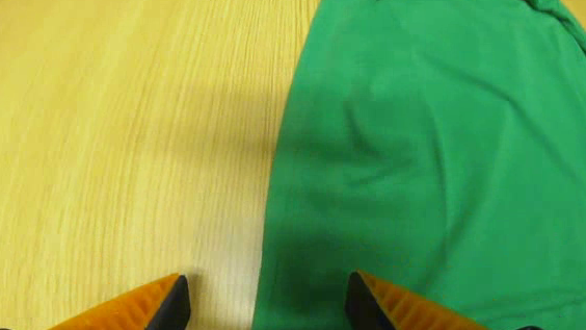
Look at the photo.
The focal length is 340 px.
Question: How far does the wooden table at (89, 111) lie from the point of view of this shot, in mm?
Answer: Approximately 192mm.

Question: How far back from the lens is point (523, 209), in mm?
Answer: It's about 175mm away.

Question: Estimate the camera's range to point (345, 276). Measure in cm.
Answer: Around 16.4cm.

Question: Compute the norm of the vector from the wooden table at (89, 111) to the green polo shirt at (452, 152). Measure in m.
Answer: Looks like 0.238m.

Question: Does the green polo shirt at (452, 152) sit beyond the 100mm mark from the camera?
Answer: Yep

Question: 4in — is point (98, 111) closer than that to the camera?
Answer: Nope

